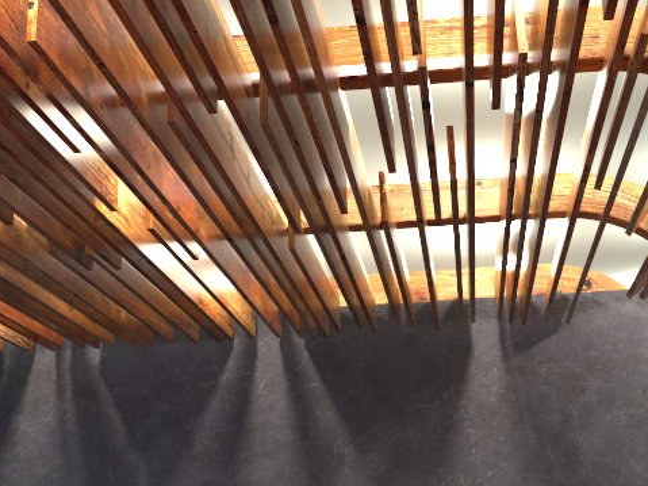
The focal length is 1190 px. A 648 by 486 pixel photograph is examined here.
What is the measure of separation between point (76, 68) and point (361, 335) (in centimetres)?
379

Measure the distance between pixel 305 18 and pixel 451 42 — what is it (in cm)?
91

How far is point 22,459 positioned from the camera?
6.89m

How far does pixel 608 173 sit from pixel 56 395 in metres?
3.37

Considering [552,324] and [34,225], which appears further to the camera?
[552,324]

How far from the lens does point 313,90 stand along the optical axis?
3583 millimetres

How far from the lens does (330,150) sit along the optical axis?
13.1 feet

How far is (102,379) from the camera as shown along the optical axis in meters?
6.95

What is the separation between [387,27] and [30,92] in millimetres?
1061

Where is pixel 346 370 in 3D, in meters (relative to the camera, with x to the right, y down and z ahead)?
(0.13, 0.71, 6.79)

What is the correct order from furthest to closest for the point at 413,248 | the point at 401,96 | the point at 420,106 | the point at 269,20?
1. the point at 413,248
2. the point at 420,106
3. the point at 401,96
4. the point at 269,20

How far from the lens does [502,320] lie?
6.76 m

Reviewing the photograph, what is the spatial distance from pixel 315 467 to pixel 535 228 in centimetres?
234

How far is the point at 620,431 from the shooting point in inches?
257

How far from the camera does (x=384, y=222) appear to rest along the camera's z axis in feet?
15.2

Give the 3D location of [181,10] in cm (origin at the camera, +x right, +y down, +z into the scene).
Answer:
(-34, -56, 282)

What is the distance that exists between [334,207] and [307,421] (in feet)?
7.56

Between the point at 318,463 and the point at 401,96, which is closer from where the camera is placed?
the point at 401,96

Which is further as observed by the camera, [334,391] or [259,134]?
[334,391]

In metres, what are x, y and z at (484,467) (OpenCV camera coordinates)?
(0.88, 1.21, 6.56)

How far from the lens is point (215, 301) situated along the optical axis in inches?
230

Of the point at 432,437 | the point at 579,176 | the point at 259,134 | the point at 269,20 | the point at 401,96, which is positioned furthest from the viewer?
the point at 432,437

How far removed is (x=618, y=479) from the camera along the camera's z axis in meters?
6.46
